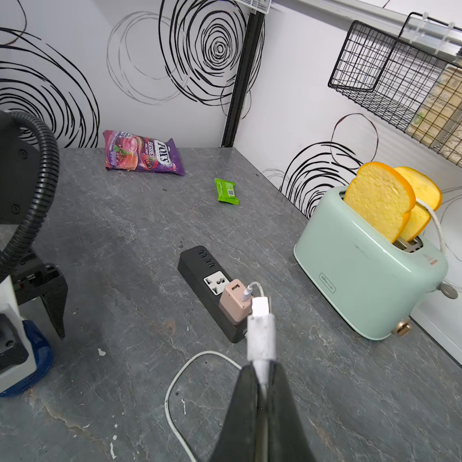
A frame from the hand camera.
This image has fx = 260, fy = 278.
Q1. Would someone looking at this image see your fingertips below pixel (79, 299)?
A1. yes

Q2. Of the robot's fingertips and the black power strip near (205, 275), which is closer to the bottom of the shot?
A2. the robot's fingertips

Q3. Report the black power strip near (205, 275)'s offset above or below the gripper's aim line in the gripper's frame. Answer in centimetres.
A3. down 15.4 cm

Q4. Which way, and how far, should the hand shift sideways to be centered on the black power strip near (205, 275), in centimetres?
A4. left 9.1 cm

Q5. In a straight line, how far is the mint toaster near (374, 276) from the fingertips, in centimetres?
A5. 35.0 cm

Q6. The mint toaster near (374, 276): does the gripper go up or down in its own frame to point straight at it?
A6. down

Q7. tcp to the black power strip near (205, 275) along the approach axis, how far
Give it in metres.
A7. 0.273 m

